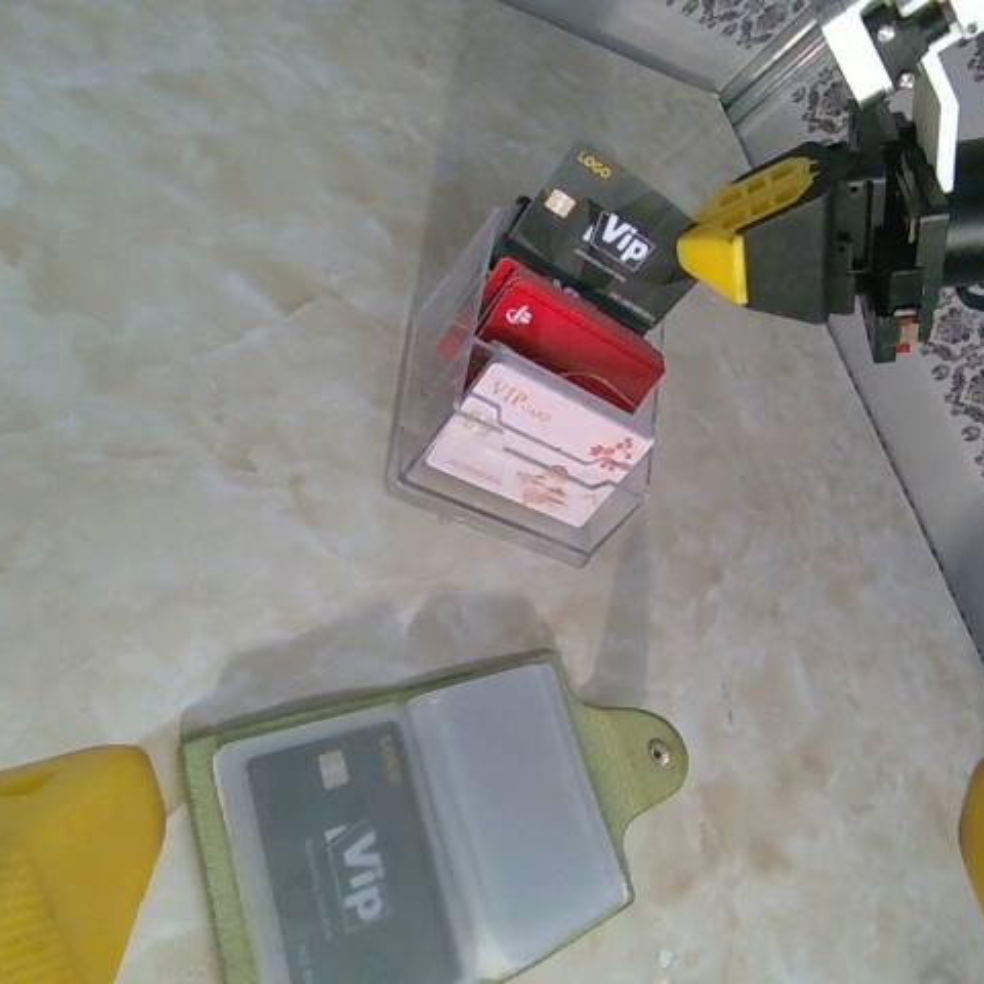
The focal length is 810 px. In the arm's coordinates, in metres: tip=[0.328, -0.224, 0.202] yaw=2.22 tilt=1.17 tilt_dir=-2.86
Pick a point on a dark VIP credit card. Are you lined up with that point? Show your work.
Dark VIP credit card: at (347, 849)
Where the gripper would land if lowered vertically: (109, 915)
Error right in the picture ≈ 0.061 m
Error up in the picture ≈ 0.023 m
Picture right, in the arm's axes = (cos(yaw), sin(yaw)) = (cos(2.22), sin(2.22)) = (-0.605, 0.797)
Picture up, in the arm's axes = (-sin(yaw), cos(yaw)) = (-0.797, -0.605)
Move = error right × picture right + error up × picture up = 0.061 × (-0.605, 0.797) + 0.023 × (-0.797, -0.605) = (-0.055, 0.035) m
Target = tip + move = (0.328, -0.224) + (-0.055, 0.035) = (0.273, -0.189) m
Distance to move = √((-0.055)² + 0.035²) = 0.065 m
Lined up (within 0.02 m)? 0.065 ≥ 0.02, so no
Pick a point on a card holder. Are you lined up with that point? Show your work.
Card holder: at (507, 449)
Where the gripper would land if lowered vertically: (109, 915)
Error right in the picture ≈ 0.096 m
Error up in the picture ≈ 0.181 m
Picture right, in the arm's axes = (cos(yaw), sin(yaw)) = (cos(2.22), sin(2.22)) = (-0.605, 0.797)
Picture up, in the arm's axes = (-sin(yaw), cos(yaw)) = (-0.797, -0.605)
Move = error right × picture right + error up × picture up = 0.096 × (-0.605, 0.797) + 0.181 × (-0.797, -0.605) = (-0.202, -0.033) m
Target = tip + move = (0.328, -0.224) + (-0.202, -0.033) = (0.126, -0.257) m
Distance to move = √((-0.202)² + (-0.033)²) = 0.205 m
Lined up (within 0.02 m)? 0.205 ≥ 0.02, so no
